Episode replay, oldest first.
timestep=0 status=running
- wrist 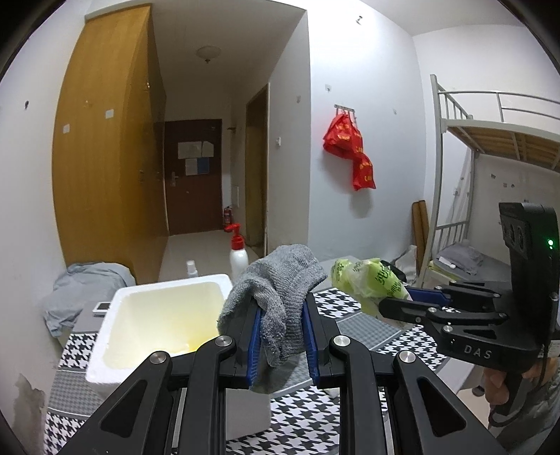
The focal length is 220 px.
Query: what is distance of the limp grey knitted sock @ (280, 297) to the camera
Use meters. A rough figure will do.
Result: 0.1
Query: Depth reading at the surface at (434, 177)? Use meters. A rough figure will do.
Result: 2.0
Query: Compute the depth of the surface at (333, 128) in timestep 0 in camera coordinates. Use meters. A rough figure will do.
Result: 1.4
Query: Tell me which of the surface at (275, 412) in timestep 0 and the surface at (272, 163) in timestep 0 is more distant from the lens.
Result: surface at (272, 163) in timestep 0
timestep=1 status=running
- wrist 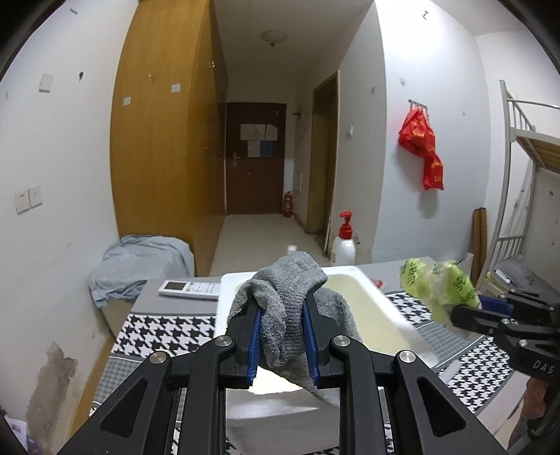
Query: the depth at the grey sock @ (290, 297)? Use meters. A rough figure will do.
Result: 0.1
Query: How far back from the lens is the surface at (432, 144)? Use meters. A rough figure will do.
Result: 1.2
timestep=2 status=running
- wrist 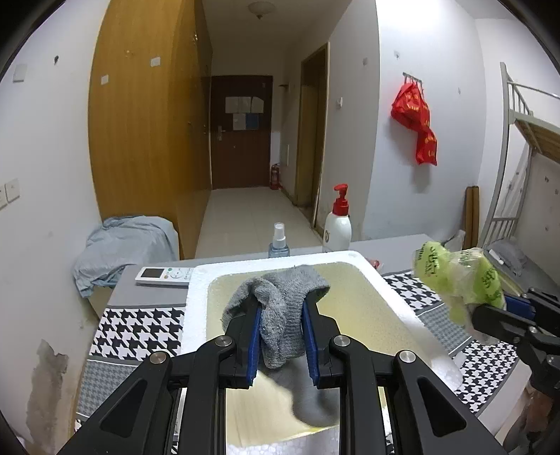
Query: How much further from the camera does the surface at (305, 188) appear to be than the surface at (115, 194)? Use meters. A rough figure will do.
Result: 1.8
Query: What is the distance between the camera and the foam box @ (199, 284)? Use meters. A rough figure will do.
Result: 0.2
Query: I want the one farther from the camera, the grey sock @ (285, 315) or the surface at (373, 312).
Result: surface at (373, 312)
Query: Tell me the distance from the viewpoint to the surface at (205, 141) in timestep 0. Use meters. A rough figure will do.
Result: 3.5
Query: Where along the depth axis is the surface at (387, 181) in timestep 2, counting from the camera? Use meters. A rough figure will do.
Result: 1.4
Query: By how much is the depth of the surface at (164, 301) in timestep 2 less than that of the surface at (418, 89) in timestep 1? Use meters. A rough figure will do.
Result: 0.8
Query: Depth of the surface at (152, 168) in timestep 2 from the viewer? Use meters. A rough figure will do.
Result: 1.1
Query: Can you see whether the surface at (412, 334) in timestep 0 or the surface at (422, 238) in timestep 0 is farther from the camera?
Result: surface at (422, 238) in timestep 0
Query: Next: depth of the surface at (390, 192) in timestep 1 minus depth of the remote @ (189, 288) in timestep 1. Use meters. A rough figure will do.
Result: 0.9
